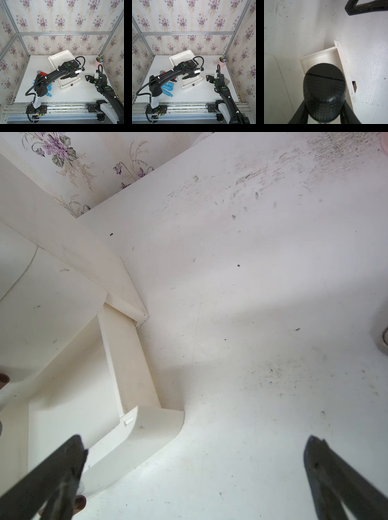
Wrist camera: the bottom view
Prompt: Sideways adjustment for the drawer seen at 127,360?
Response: Compared with the fingertips, the drawer seen at 127,360 sits off to the side by 6.9 cm left.

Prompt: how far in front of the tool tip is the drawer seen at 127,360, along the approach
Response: The forward offset of the drawer seen at 127,360 from the gripper's fingertips along the gripper's pointing direction is 12.7 cm.

